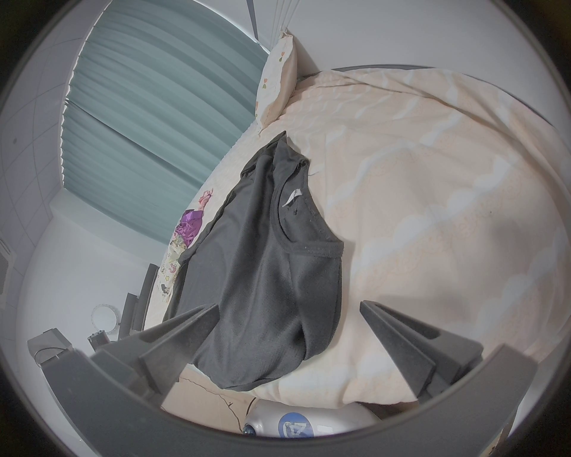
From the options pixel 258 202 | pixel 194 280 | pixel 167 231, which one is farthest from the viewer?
pixel 167 231

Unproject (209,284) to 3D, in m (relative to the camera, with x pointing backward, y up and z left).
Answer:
(-0.299, -0.119, 0.162)

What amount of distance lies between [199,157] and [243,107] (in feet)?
2.400

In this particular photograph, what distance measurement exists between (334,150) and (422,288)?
0.583ft

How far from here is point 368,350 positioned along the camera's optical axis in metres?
0.083

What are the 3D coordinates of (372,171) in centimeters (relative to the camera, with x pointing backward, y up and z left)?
(-13.3, 5.6, -8.5)

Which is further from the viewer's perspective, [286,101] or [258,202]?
[286,101]

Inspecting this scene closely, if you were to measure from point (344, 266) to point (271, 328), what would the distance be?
3.33 inches

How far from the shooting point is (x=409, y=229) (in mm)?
95

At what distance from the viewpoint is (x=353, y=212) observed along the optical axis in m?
0.137

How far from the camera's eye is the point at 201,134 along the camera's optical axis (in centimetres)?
132.6

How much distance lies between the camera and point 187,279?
1.402 ft

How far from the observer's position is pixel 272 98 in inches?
18.90

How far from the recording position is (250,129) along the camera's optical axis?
0.907 m

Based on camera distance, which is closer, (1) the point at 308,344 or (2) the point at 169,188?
(1) the point at 308,344

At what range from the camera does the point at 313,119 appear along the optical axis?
1.004 ft

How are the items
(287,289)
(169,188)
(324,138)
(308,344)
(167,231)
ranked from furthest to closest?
(167,231) → (169,188) → (324,138) → (287,289) → (308,344)

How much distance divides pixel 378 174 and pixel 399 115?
0.113 metres

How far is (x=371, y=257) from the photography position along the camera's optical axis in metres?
0.109

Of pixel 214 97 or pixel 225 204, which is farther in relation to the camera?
pixel 214 97

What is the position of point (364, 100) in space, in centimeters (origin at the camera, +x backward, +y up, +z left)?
(-21.3, 23.7, -14.8)

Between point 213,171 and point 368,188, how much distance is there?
1.340 meters

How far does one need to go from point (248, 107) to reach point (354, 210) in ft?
5.383
